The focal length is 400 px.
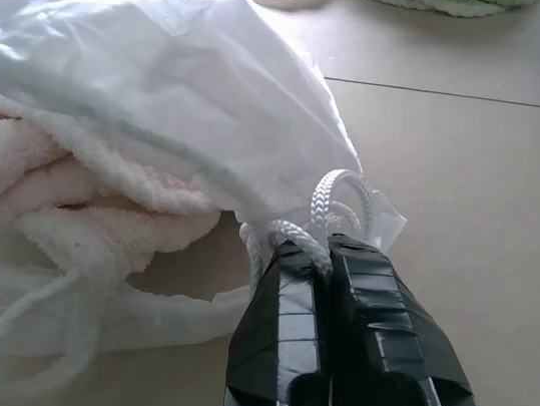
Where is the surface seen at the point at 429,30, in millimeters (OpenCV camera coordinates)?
(138, -149, 341)

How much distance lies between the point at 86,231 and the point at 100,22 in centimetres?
5.7

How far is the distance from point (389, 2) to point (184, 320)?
1.171 ft

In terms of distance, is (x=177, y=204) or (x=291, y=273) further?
(x=177, y=204)

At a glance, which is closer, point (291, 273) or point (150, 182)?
point (291, 273)

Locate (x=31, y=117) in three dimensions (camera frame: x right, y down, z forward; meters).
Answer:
(-0.066, -0.024, 0.111)

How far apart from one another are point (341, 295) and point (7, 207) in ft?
0.336

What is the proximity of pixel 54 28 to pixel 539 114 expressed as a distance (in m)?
0.278

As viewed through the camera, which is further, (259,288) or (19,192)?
(19,192)

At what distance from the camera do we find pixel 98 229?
118mm

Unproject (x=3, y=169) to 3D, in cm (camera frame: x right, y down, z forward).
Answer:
(-7.5, -0.9, 11.2)

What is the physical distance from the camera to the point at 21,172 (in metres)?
0.116

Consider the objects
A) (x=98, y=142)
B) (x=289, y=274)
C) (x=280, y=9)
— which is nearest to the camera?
(x=289, y=274)

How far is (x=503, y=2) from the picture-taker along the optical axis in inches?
13.39

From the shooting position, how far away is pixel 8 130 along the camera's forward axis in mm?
114

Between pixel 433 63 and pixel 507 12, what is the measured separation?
12.0 cm

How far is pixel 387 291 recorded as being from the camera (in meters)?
0.065

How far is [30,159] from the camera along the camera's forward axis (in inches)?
4.54

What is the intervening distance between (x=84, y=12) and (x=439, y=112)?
23.1 centimetres

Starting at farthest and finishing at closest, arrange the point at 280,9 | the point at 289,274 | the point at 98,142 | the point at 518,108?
the point at 280,9 → the point at 518,108 → the point at 98,142 → the point at 289,274

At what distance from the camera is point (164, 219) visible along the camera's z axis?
0.132 metres

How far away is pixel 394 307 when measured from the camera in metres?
0.062

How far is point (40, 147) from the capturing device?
4.47 inches
